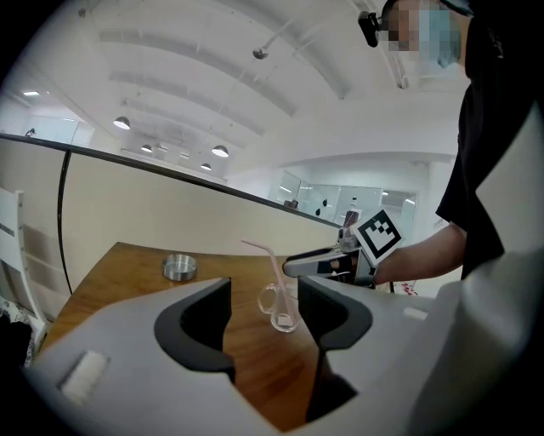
the spot at (202, 128) z distance from camera (feet)	12.4
z offset the spot at (156, 188) from the cup seen at (279, 308) (feet)	0.4
range to the spot at (345, 151) (feet)	6.0
the spot at (184, 117) z-depth (feet)	10.5
camera range to the spot at (278, 187) (feet)	12.9
which nearer the spot at (353, 159) or the spot at (164, 226)	spot at (164, 226)
